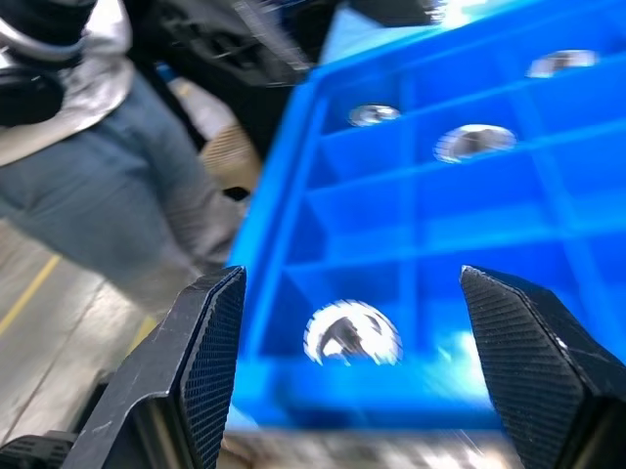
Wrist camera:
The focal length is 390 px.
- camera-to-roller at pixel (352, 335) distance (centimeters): 15
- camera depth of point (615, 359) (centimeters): 6
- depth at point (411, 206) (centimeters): 18
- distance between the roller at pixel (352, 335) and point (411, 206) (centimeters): 6
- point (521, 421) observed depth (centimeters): 7
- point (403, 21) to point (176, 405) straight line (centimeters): 14
